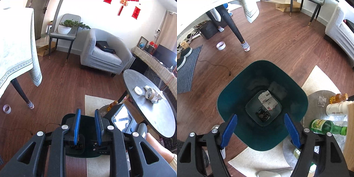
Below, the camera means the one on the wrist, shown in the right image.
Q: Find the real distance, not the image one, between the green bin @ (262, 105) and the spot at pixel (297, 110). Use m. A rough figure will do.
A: 0.25 meters.
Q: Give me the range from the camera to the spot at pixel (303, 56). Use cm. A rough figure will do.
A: 60 centimeters.
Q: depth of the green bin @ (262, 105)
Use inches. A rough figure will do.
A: 19 inches.
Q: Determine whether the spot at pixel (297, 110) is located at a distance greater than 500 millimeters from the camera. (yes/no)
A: No.
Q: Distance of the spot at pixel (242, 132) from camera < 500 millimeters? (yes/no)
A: Yes.
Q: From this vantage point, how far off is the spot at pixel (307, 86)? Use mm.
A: 522 millimeters.
